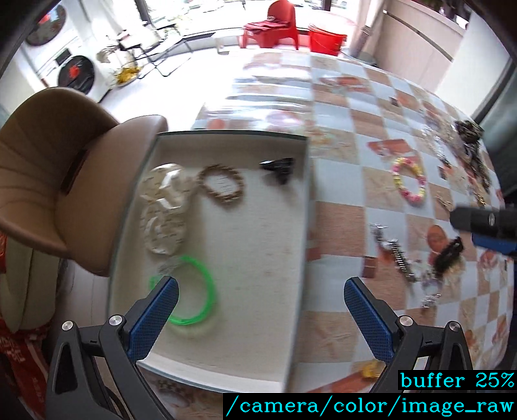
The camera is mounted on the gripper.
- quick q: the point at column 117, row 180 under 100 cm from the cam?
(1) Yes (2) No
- 1
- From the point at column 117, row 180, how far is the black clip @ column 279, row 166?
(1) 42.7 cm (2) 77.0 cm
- 1
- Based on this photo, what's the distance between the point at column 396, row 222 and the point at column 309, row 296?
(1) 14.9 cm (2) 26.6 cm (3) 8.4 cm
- 1
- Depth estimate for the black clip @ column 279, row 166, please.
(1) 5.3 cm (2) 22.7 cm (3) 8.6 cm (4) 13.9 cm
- 2
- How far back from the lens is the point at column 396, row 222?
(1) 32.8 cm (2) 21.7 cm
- 2
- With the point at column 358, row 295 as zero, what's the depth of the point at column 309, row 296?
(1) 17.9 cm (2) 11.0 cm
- 2
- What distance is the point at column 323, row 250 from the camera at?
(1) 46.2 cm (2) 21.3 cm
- 2
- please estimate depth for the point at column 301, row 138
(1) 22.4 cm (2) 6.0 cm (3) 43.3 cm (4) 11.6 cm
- 1
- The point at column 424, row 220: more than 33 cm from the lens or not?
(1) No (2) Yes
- 1
